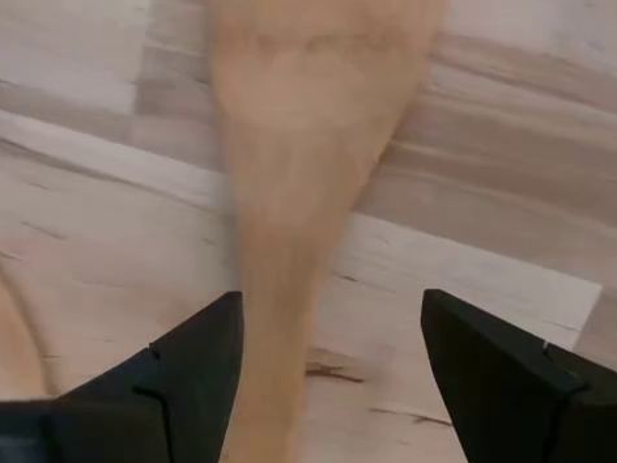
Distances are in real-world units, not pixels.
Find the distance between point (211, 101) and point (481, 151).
Roughly 7.8 centimeters
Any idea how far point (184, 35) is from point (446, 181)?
Roughly 8.5 centimeters
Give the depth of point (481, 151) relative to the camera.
Roughly 11.9 centimeters
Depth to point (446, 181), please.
Roughly 12.2 centimeters
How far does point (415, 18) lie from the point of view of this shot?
Roughly 11.3 centimeters
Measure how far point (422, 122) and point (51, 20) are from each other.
Roughly 11.2 centimeters
